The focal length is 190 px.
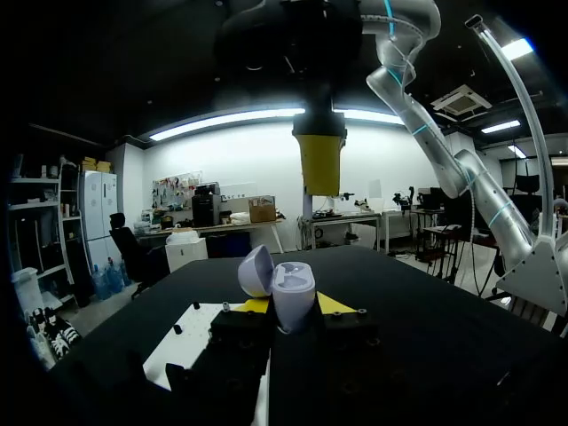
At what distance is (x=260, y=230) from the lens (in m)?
2.989

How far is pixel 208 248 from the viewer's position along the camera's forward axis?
2.583 meters

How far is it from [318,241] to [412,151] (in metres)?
2.799

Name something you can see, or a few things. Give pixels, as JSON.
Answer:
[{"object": "earbud case", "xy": [293, 288]}]

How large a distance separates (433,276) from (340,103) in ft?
10.450

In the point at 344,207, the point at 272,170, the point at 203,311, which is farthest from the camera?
the point at 272,170

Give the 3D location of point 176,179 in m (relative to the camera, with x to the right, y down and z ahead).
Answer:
(-2.259, -0.822, 2.908)

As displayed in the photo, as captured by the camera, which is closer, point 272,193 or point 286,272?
point 286,272

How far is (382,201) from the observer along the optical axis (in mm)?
2629

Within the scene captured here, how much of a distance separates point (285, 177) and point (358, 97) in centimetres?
200.4

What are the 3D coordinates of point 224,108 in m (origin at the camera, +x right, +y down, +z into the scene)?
(-1.208, -1.904, 2.507)

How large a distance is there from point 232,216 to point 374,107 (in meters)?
3.051

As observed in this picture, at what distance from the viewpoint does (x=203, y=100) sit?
2.462 metres

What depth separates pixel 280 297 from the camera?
0.089 meters

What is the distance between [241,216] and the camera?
8.343 ft

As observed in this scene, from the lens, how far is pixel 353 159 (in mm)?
3134

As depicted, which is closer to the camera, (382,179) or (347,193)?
(347,193)

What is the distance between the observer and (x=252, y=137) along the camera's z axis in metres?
2.999
